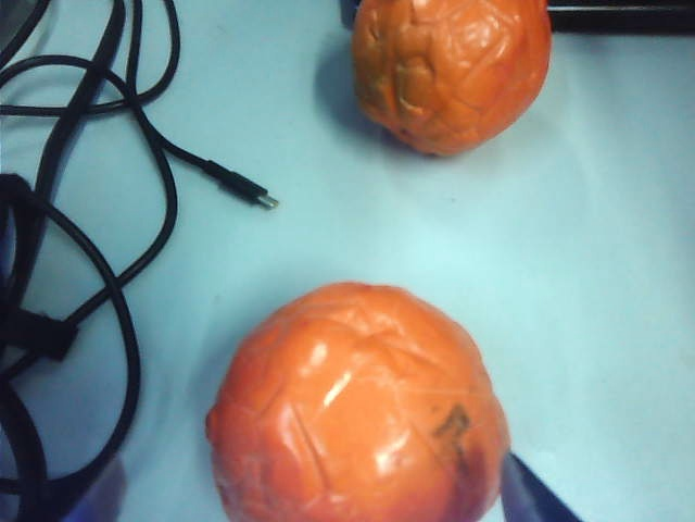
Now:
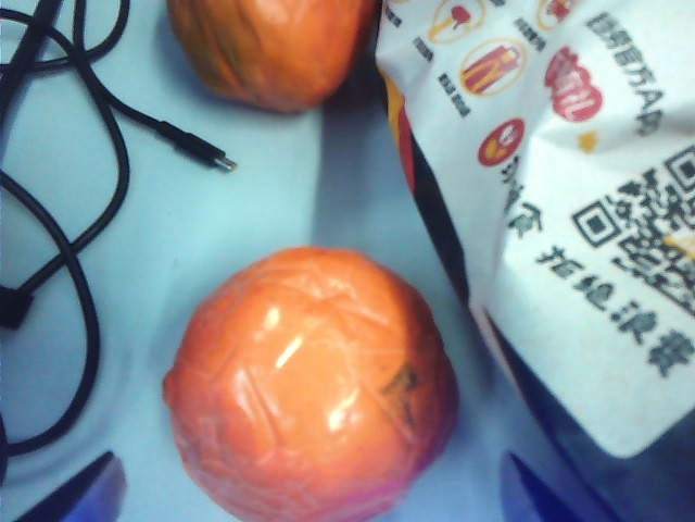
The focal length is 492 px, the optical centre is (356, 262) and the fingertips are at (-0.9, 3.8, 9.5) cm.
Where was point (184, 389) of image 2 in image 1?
[227, 426]
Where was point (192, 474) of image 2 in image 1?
[233, 517]
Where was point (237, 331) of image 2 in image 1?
[283, 366]
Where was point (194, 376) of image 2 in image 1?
[239, 413]
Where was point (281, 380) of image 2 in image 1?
[328, 419]
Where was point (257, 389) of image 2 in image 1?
[304, 428]
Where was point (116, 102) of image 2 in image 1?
[166, 143]
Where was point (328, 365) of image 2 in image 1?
[377, 405]
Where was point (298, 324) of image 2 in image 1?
[345, 361]
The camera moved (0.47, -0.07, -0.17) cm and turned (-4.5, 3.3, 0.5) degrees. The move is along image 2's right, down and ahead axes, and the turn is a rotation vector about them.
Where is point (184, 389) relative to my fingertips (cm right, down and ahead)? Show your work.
Same point in image 1: (227, 426)
Lens distortion: small
Corrected for the turn = (227, 426) rotated by (4.5, -3.3, -0.5) degrees = (201, 388)
Disparity in x = 201 - 184 = 17 px
Pixels from centre = 201 - 356 = -155 px
Depth = (focal length * move right - pixels from centre * move ahead) / disparity = (492 * 0.47 - (-155) * (-0.17)) / 17 = (231.24 - 26.35) / 17 = 204.89 / 17 = 12.1 cm
Right of the camera = (x - centre x) * depth / focal length = (184 - 356) * 12.1 / 492 = -4.2 cm
Down from the camera = (y - centre y) * depth / focal length = (389 - 262) * 12.1 / 492 = 3.1 cm
Offset = (right, down, depth) - fingertips = (-4.2, 3.1, 12.1) - (-0.9, 3.8, 9.5) = (-3.3, -0.7, 2.6) cm
Between the fingers? no
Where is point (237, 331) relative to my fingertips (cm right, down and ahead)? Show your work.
Same point in image 1: (283, 366)
Lens distortion: small
Corrected for the turn = (283, 366) rotated by (4.5, -3.3, -0.5) degrees = (256, 328)
Disparity in x = 256 - 237 = 19 px
Pixels from centre = 256 - 356 = -100 px
Depth = (focal length * move right - pixels from centre * move ahead) / disparity = (492 * 0.47 - (-100) * (-0.17)) / 19 = (231.24 - 17) / 19 = 214.24 / 19 = 11.3 cm
Right of the camera = (x - centre x) * depth / focal length = (237 - 356) * 11.3 / 492 = -2.7 cm
Down from the camera = (y - centre y) * depth / focal length = (331 - 262) * 11.3 / 492 = 1.6 cm
Offset = (right, down, depth) - fingertips = (-2.7, 1.6, 11.3) - (-0.9, 3.8, 9.5) = (-1.8, -2.2, 1.8) cm
Between the fingers? no
